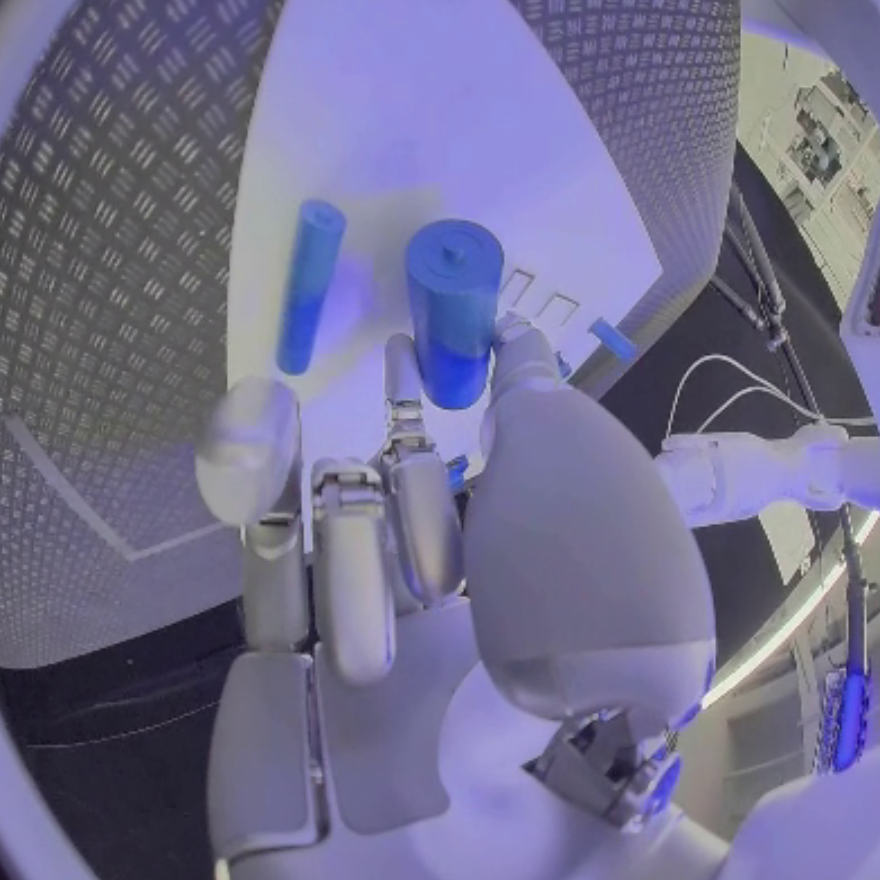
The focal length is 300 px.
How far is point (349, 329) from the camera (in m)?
0.120
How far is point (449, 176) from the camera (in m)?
0.094
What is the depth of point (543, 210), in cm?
13.1
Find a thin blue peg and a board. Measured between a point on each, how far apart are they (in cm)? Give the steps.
Thin blue peg: pixel (311, 284), depth ≈ 7.8 cm
Board: pixel (426, 88), depth ≈ 6.6 cm
Offset across the image ≈ 5.6 cm
Depth offset = 7.8 - 6.6 = 1.2 cm
Straight-line distance = √(offset across the image² + depth offset²) = √(5.6² + 1.2²) = 5.7 cm
